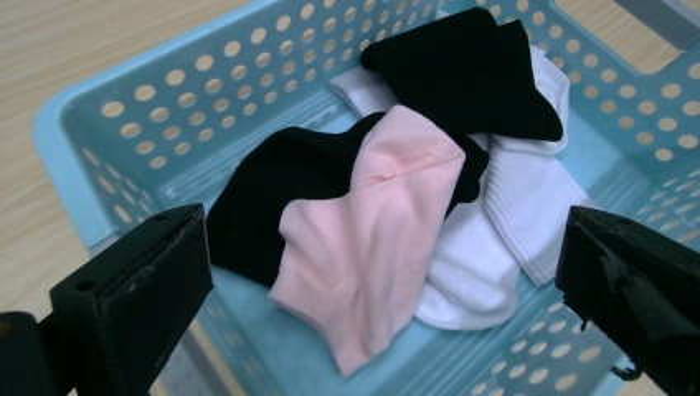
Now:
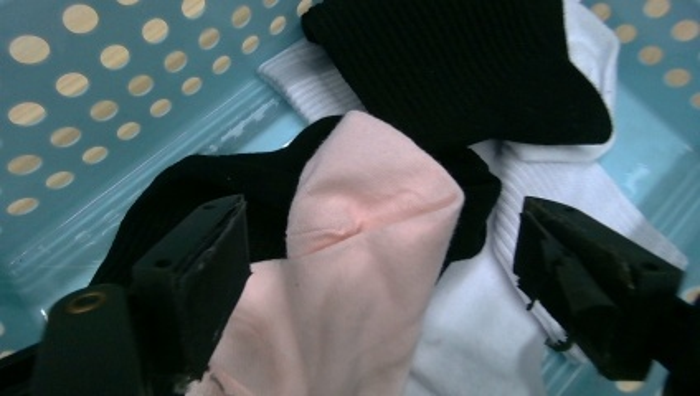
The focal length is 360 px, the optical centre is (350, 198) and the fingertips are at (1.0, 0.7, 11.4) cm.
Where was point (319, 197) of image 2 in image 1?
[375, 152]
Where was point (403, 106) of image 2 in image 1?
[428, 106]
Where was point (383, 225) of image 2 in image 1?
[414, 170]
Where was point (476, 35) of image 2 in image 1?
[475, 67]
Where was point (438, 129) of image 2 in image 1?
[449, 122]
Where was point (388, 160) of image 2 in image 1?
[419, 133]
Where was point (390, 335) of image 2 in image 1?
[415, 241]
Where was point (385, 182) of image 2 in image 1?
[416, 146]
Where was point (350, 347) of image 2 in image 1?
[391, 246]
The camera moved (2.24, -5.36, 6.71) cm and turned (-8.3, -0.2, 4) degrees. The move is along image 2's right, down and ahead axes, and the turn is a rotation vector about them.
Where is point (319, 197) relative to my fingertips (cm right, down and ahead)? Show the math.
Match in image 1: (375, 152)
Lens distortion: small
With the camera's turn undone = (375, 152) rotated by (8.3, 0.2, -4) degrees = (372, 96)
Shift in y = 96 − 197 = -101 px
Pixels from centre = 96 − 198 = -102 px
Depth = (focal length × move down − pixels from centre × move ahead) / shift = (360 × (-5.36) − (-102) × 6.71) / (-101) = (-1929.6 − (-684.42)) / (-101) = -1245.18 / (-101) = 12.3 cm
Right of the camera = (x − centre x) × depth / focal length = (319 − 350) × 12.3 / 360 = -1.1 cm
Down from the camera = (y − centre y) × depth / focal length = (197 − 198) × 12.3 / 360 = 0.0 cm
Offset = (right, down, depth) − fingertips = (-1.1, 0.0, 12.3) − (1.0, 0.7, 11.4) = (-2.1, -0.7, 0.9) cm
Between the fingers? maybe
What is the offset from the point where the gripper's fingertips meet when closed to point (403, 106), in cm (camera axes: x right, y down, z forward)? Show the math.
Match in image 1: (428, 106)
Lens distortion: small
With the camera's turn undone = (428, 106) rotated by (8.3, 0.2, -4) degrees = (424, 42)
Shift in y = 42 − 106 = -64 px
Pixels from centre = 42 − 198 = -156 px
Depth = (focal length × move down − pixels from centre × move ahead) / shift = (360 × (-5.36) − (-156) × 6.71) / (-64) = (-1929.6 − (-1046.76)) / (-64) = -882.84 / (-64) = 13.8 cm
Right of the camera = (x − centre x) × depth / focal length = (403 − 350) × 13.8 / 360 = 2.0 cm
Down from the camera = (y − centre y) × depth / focal length = (106 − 198) × 13.8 / 360 = -3.5 cm
Offset = (right, down, depth) − fingertips = (2.0, -3.5, 13.8) − (1.0, 0.7, 11.4) = (1.0, -4.2, 2.4) cm
Between the fingers? no
